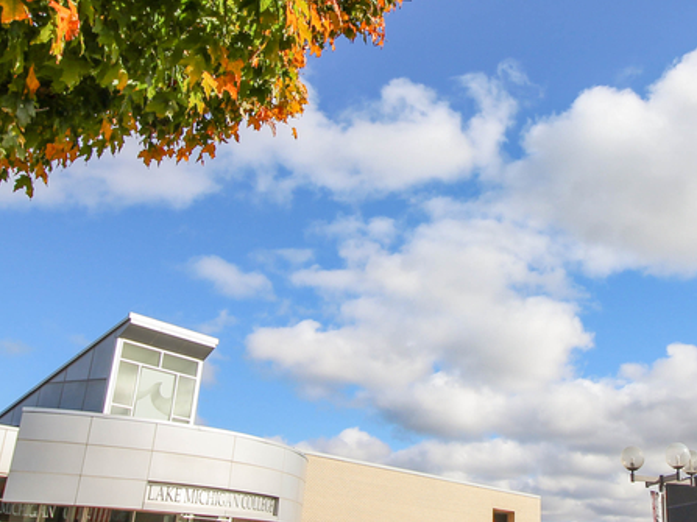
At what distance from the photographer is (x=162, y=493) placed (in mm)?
23630

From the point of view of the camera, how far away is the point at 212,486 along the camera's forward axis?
24.3m

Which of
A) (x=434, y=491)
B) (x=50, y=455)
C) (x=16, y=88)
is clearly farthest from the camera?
(x=434, y=491)

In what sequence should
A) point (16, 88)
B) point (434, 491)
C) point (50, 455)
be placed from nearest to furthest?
point (16, 88) < point (50, 455) < point (434, 491)

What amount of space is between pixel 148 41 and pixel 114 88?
0.45 meters

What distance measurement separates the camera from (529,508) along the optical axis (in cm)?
4159

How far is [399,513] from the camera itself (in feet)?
113

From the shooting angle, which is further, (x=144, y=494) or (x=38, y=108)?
(x=144, y=494)

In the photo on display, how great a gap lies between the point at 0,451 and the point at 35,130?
67.1 feet

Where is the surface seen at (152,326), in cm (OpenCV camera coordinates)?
(-587, 208, 2655)

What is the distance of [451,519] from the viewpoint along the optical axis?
3665 cm

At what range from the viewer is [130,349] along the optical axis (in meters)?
26.7

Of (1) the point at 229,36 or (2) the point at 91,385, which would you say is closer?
(1) the point at 229,36

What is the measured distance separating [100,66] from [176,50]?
0.43 metres

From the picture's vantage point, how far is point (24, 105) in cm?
515

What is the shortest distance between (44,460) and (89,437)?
4.01ft

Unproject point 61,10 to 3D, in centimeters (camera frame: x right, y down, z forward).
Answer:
(-131, -119, 415)

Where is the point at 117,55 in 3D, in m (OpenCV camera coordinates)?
(-1.24, -1.15, 4.83)

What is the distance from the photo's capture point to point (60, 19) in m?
4.16

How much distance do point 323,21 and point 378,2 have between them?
3.50 feet

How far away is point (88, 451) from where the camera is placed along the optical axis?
2343cm

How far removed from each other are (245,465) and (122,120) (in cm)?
2057

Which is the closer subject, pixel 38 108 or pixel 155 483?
pixel 38 108
